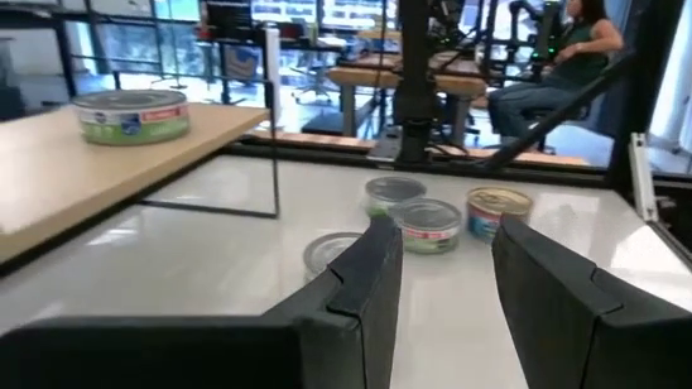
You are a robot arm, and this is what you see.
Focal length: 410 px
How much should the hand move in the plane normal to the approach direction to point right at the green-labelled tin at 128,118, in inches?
Left 9.6 in, down 0.9 in
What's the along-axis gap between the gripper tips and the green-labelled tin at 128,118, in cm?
Approximately 23.2 cm
